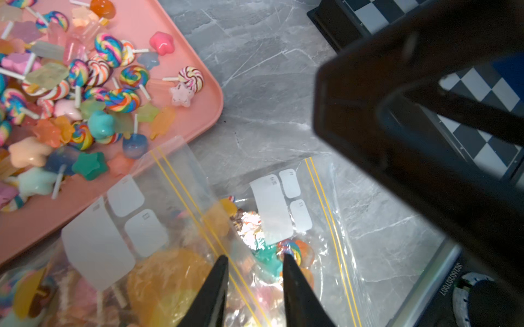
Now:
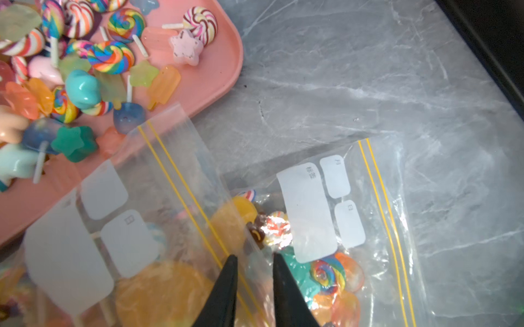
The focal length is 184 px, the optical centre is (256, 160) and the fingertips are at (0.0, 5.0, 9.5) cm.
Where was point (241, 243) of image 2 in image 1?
[226, 232]
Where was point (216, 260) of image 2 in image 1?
[209, 244]
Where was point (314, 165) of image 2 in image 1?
[275, 176]
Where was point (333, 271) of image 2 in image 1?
[291, 250]
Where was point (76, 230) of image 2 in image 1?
[105, 225]
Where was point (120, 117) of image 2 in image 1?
[129, 144]
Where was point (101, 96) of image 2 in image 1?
[114, 129]
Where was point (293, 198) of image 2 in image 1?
[261, 199]
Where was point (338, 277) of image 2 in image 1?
[295, 254]
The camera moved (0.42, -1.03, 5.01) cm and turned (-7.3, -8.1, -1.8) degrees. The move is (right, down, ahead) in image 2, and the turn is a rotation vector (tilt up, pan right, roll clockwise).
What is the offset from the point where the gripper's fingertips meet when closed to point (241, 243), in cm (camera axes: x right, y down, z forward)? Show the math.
Match in image 1: (226, 232)
Lens distortion: small
Without the rotation = (226, 232) rotated by (7.3, 8.1, 1.8) degrees = (251, 205)
Disparity in y = 205 - 243 = -38 px
Pixels from centre = 205 - 160 = 45 px
Depth = (focal length × move down - pixels from centre × move ahead) / disparity = (184 × (-1.03) - 45 × 5.01) / (-38) = (-189.52 - 225.45) / (-38) = -414.97 / (-38) = 10.9 cm
Right of the camera ≈ -0.9 cm
Down from the camera ≈ 4.6 cm
Offset = (right, down, depth) - fingertips = (-0.9, 4.6, 10.9) - (0.0, 5.0, 9.5) = (-0.9, -0.4, 1.4) cm
Is that point where the fingertips would close? maybe
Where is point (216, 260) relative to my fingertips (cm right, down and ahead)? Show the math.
Match in image 1: (209, 244)
Lens distortion: small
Without the rotation = (209, 244) rotated by (7.3, 8.1, 1.8) degrees = (235, 214)
Disparity in y = 214 - 260 = -46 px
Pixels from centre = 214 - 160 = 54 px
Depth = (focal length × move down - pixels from centre × move ahead) / disparity = (184 × (-1.03) - 54 × 5.01) / (-46) = (-189.52 - 270.54) / (-46) = -460.06 / (-46) = 10.0 cm
Right of the camera ≈ -2.2 cm
Down from the camera ≈ 5.1 cm
Offset = (right, down, depth) - fingertips = (-2.2, 5.1, 10.0) - (0.0, 5.0, 9.5) = (-2.2, 0.1, 0.5) cm
Is that point where the fingertips would close? maybe
